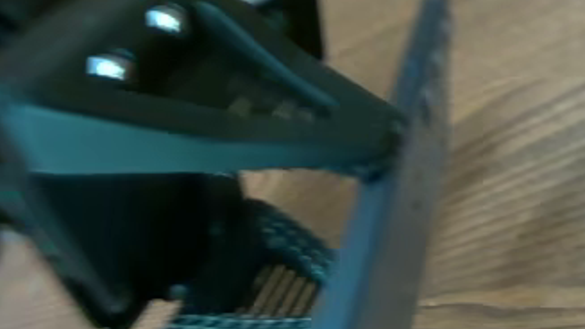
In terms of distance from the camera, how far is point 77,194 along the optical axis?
0.157 m

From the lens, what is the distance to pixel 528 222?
0.302 m

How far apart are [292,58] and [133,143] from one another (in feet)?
0.136

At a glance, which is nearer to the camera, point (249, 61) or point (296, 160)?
point (296, 160)

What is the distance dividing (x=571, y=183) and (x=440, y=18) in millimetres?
175

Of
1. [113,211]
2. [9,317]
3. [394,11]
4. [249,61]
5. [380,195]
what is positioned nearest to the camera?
[380,195]

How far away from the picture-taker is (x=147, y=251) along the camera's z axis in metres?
0.191

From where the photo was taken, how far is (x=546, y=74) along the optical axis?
32.6 centimetres

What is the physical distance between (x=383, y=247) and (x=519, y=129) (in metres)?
0.244

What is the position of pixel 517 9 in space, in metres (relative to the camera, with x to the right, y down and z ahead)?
(0.145, -0.100, 0.358)

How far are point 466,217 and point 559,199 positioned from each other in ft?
0.186

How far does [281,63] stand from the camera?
13.9 centimetres

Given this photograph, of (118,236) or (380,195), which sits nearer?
(380,195)

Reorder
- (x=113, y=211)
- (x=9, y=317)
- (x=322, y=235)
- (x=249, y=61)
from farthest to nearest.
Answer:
(x=9, y=317), (x=322, y=235), (x=113, y=211), (x=249, y=61)

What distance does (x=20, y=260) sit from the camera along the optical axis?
82.2 centimetres

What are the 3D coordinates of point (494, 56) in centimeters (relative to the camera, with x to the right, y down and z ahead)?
(13.0, -6.9, 35.9)

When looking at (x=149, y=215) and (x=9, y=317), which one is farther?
(x=9, y=317)

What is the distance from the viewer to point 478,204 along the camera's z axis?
1.079ft

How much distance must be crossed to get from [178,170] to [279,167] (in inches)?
0.88

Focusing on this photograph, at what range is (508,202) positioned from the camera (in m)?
0.314

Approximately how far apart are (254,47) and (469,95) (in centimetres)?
25.2

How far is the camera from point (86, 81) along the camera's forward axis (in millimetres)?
127

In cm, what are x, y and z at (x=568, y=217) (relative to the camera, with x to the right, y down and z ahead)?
(14.3, 2.7, 28.6)
